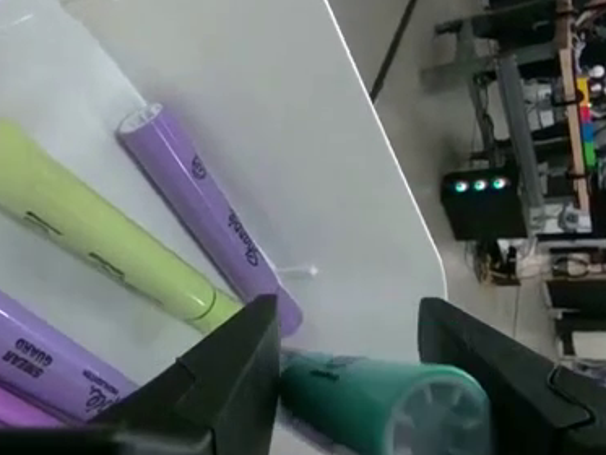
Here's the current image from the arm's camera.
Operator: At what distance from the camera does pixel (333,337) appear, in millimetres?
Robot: 237 millimetres
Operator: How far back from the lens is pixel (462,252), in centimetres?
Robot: 348.8 centimetres
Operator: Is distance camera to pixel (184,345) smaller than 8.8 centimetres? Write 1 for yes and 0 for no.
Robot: 0
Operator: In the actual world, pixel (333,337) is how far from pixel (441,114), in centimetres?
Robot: 338.8 centimetres
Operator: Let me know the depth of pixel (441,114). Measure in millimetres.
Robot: 3413 millimetres
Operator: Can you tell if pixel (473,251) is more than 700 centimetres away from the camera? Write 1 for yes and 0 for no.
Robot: 0
